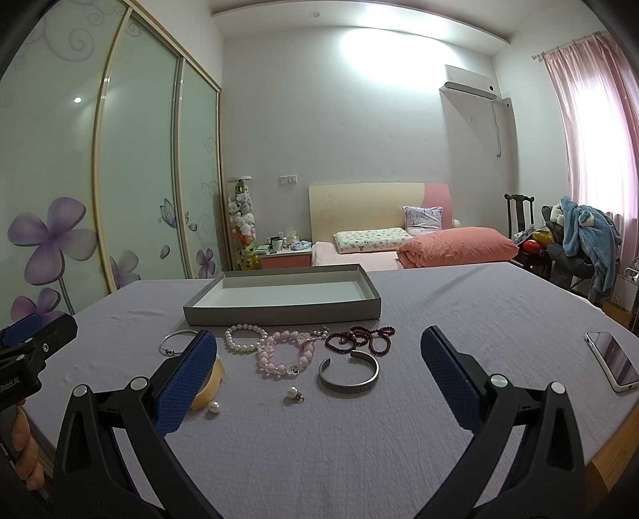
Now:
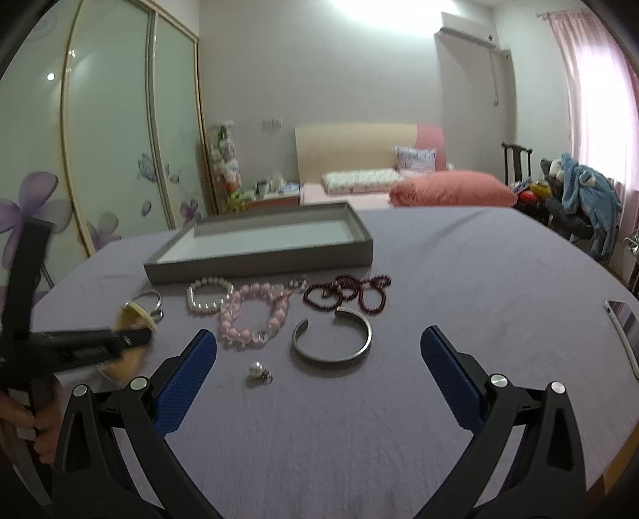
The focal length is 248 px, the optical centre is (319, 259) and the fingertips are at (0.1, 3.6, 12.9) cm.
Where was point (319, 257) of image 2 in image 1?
[336, 311]
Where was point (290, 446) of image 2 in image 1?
[320, 443]
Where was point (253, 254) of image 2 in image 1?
[280, 306]
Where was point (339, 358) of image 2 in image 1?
[355, 384]
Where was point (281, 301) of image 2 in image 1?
[308, 345]
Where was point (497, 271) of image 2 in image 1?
[486, 320]
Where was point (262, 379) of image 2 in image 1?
[296, 399]
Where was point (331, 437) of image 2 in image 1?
[350, 438]
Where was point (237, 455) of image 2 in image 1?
[278, 451]
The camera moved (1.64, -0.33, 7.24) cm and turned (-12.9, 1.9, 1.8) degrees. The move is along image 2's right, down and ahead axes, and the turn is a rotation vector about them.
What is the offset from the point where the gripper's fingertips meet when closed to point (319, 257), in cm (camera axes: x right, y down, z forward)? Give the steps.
Match in image 1: (336, 311)
Lens distortion: too large to triangulate
Depth ≈ 30.0 cm
Right of the camera = (x - centre x) · depth / focal length = (319 - 319) · 30.0 / 248 = 0.0 cm
Down from the camera = (y - centre y) · depth / focal length = (257 - 259) · 30.0 / 248 = -0.2 cm
Offset = (right, down, depth) - fingertips = (0.0, -0.2, 30.0) - (0.1, 3.6, 12.9) = (-0.1, -3.8, 17.1) cm
Between the fingers? no
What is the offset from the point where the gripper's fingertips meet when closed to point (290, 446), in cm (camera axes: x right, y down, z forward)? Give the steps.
Match in image 1: (320, 443)
Lens distortion: significant, but it mostly cancels in the depth
With the camera's turn undone = (320, 443) rotated by (12.9, -1.9, -1.8) degrees = (316, 368)
Shift in y = 368 - 446 = -78 px
Pixels from centre = 368 - 259 = 109 px
Depth = (focal length · move down - pixels from centre · move ahead) / shift = (248 · (-0.33) - 109 · 7.24) / (-78) = (-81.84 - 789.16) / (-78) = -871 / (-78) = 11.2 cm
Right of the camera ≈ -1.6 cm
Down from the camera ≈ 10.8 cm
Offset = (right, down, depth) - fingertips = (-1.6, 10.8, 11.2) - (0.1, 3.6, 12.9) = (-1.7, 7.2, -1.7) cm
Between the fingers? no
